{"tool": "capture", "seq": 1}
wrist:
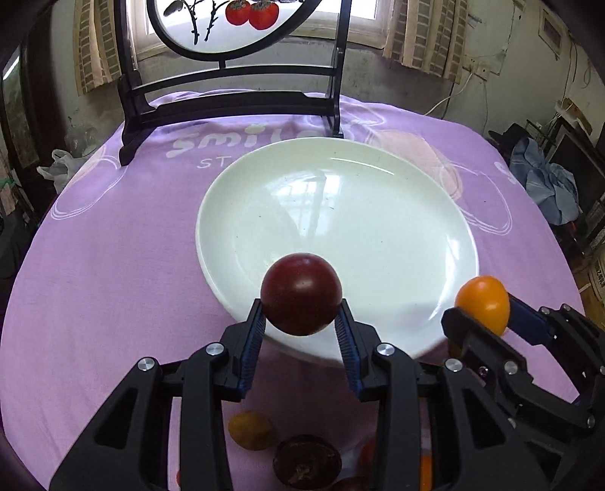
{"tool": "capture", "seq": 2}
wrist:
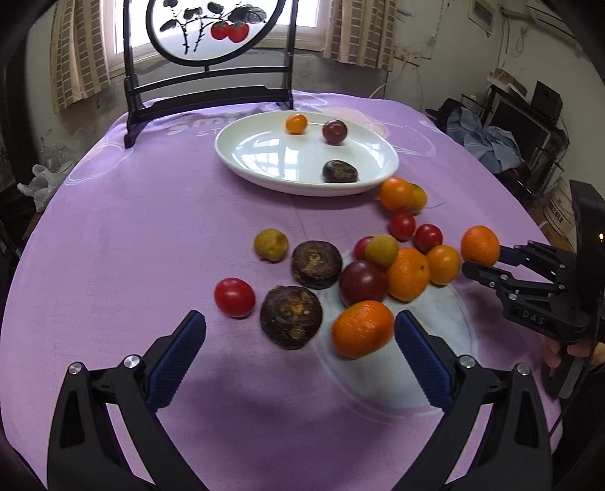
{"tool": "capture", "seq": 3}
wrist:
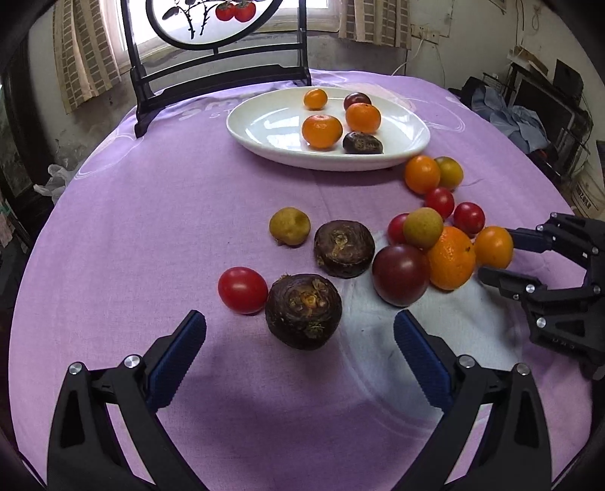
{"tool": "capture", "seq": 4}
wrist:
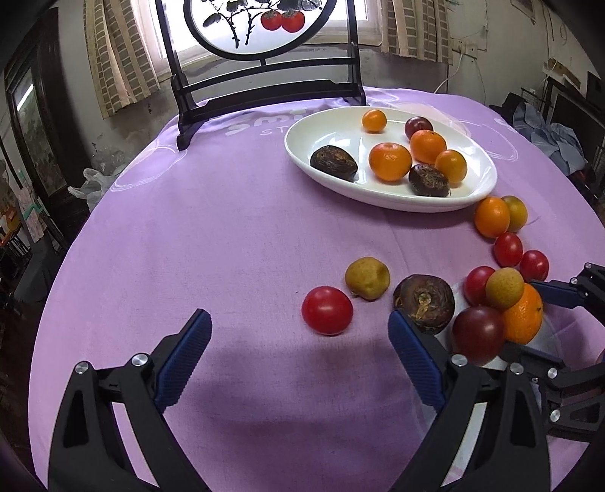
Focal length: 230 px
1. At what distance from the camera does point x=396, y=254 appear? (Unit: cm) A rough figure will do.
17 centimetres.
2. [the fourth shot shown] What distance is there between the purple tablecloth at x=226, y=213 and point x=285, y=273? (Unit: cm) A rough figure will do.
10 centimetres.
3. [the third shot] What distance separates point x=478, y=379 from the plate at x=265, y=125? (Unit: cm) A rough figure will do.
33 centimetres.
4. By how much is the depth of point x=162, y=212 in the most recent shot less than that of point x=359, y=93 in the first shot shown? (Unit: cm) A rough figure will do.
58 centimetres.
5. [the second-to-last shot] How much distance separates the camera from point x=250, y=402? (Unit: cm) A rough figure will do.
11 centimetres.
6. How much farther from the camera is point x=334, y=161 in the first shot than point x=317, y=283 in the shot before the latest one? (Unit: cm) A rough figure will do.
13 centimetres.
